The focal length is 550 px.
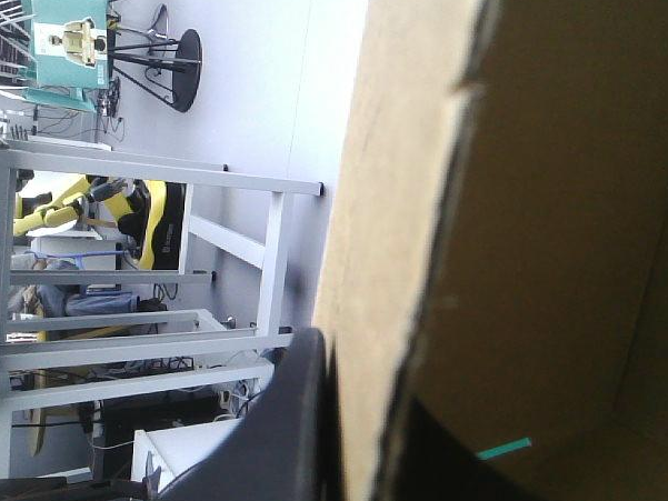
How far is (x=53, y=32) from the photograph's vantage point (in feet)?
9.054

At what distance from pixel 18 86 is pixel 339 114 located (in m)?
2.154

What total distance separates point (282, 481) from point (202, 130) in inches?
121.33

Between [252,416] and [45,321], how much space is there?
253.7 centimetres

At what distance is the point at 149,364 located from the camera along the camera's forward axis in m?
2.096

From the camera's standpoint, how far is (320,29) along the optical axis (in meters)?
2.005

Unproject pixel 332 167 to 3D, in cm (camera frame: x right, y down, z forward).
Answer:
(-0.4, -29.1, 189.7)

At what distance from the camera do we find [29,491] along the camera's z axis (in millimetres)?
1448

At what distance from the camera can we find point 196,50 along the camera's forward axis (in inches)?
122.67

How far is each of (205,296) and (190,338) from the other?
1006 millimetres

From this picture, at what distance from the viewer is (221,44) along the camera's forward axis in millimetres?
2809

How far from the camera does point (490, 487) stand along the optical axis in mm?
65

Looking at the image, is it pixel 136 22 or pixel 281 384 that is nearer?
pixel 281 384

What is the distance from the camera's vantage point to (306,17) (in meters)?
2.105

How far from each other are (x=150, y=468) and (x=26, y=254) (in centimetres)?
229.9

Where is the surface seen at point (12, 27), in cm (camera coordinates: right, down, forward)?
(-164.3, -114.6, 278.3)

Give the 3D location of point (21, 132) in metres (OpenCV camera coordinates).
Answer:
(-2.558, -0.969, 4.499)

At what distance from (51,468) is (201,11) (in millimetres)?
2447

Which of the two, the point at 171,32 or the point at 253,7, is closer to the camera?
the point at 253,7

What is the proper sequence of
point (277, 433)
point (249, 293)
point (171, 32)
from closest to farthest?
point (277, 433)
point (249, 293)
point (171, 32)

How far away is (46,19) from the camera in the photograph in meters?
2.719

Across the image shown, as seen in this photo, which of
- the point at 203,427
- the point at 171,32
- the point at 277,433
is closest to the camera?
the point at 277,433

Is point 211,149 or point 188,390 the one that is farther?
point 211,149
